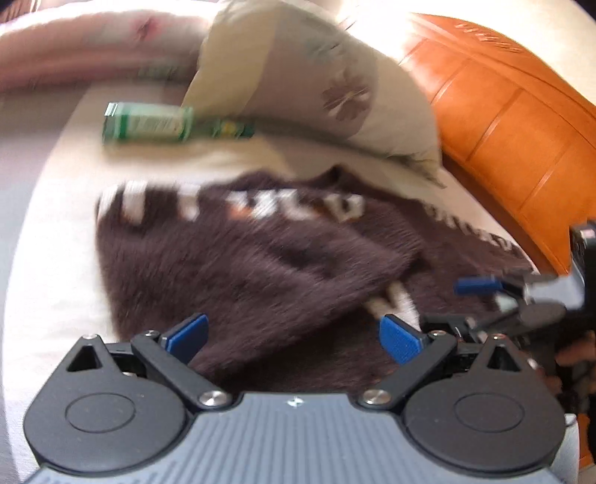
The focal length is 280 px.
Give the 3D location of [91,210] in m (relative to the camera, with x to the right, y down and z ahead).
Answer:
(-0.190, -0.036, 0.205)

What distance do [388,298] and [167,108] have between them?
369mm

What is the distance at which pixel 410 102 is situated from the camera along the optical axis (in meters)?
0.543

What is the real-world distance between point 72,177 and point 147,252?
157mm

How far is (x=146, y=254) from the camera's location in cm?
18.7

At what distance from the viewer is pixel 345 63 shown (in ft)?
1.451

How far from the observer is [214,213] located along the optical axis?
0.237m

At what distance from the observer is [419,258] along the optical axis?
0.325 metres

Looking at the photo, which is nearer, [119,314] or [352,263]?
[119,314]

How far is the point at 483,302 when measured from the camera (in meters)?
0.324

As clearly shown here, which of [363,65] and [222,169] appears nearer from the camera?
[222,169]

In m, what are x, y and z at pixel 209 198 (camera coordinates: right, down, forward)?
(-0.077, -0.046, 0.242)

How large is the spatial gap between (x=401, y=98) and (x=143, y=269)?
0.609 metres

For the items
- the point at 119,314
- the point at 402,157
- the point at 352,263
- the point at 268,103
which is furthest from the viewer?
the point at 402,157

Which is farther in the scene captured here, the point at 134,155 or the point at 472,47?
the point at 472,47

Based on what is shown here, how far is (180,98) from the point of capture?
45.4 centimetres

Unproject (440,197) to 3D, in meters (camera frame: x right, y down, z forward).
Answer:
(0.346, -0.125, 0.589)

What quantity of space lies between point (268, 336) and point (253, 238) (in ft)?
0.312

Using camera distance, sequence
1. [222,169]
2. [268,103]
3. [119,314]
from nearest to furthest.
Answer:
1. [119,314]
2. [222,169]
3. [268,103]

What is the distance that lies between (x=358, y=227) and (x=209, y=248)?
0.597ft

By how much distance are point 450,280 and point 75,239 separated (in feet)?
1.356

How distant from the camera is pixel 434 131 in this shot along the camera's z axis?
609mm

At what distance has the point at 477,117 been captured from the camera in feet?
2.461
